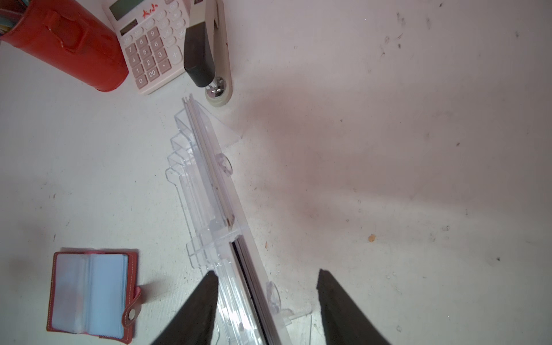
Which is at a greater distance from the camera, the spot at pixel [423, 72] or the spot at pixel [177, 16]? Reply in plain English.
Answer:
Measured from the camera, the farther of the spot at pixel [423, 72] and the spot at pixel [177, 16] is the spot at pixel [177, 16].
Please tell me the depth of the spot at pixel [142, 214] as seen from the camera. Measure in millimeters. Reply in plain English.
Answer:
From the lens, the spot at pixel [142, 214] is about 273 millimetres away.
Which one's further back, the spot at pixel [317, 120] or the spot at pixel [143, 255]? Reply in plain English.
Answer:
Checking the spot at pixel [317, 120] against the spot at pixel [143, 255], the farther from the camera turns out to be the spot at pixel [143, 255].
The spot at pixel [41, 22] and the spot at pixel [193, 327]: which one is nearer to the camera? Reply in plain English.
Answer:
Weighing the spot at pixel [41, 22] against the spot at pixel [193, 327] for camera distance, the nearer is the spot at pixel [193, 327].
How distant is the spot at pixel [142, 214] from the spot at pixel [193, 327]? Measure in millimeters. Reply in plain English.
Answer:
In the real scene, the spot at pixel [193, 327] and the spot at pixel [142, 214] are separated by 256 millimetres, point to point.
